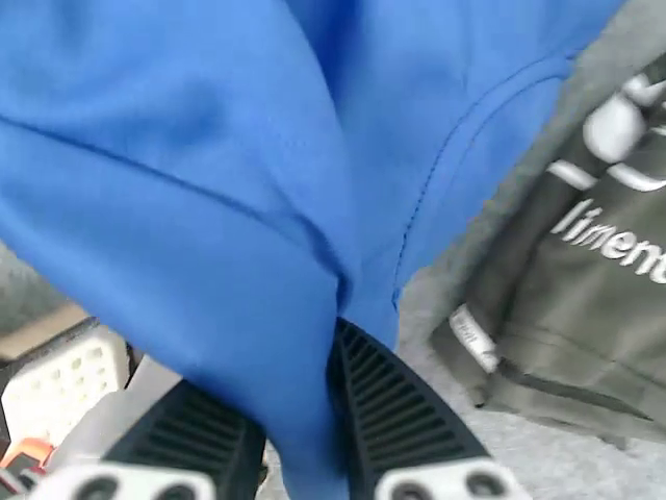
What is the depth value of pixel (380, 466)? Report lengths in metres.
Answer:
0.080 meters
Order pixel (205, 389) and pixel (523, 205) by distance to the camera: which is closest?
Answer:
pixel (205, 389)
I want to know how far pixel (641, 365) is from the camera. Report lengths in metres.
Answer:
0.241 meters
